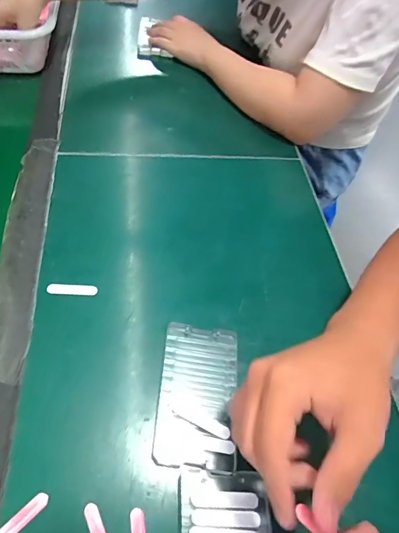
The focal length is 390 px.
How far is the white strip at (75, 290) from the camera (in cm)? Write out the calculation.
Edge pixels: (46, 288), (97, 291)
Real span ≈ 5.5 cm
Span in the image = sqrt((97 - 46)^2 + (291 - 288)^2) = 51 px
Depth = focal length * real span / span in the image = 390 * 5.5 / 51 = 42.1 cm
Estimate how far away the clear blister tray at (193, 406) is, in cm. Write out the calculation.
Edge pixels: (207, 330), (193, 467)
Real span ≈ 12.6 cm
Span in the image = sqrt((207 - 193)^2 + (467 - 330)^2) = 138 px
Depth = focal length * real span / span in the image = 390 * 12.6 / 138 = 35.6 cm
